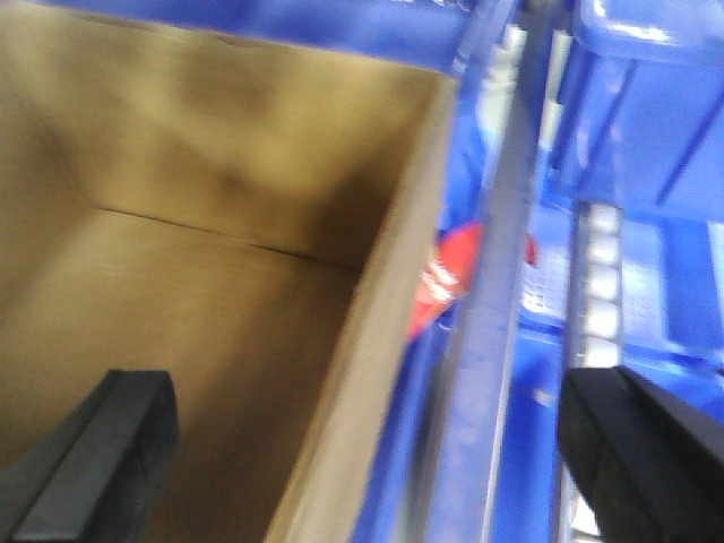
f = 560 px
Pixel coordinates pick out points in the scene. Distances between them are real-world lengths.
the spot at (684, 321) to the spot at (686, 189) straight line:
56 cm
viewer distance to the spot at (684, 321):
94 cm
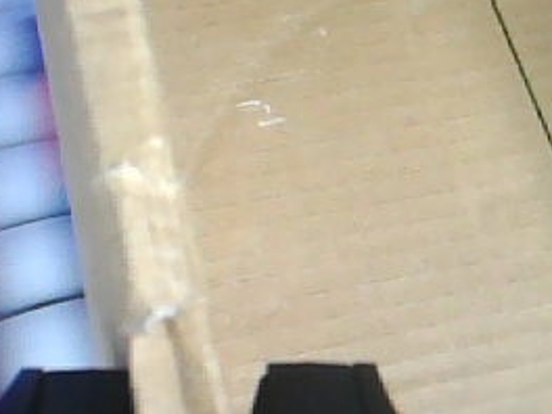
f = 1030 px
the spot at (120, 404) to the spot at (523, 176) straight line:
25 cm
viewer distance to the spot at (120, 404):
10 cm
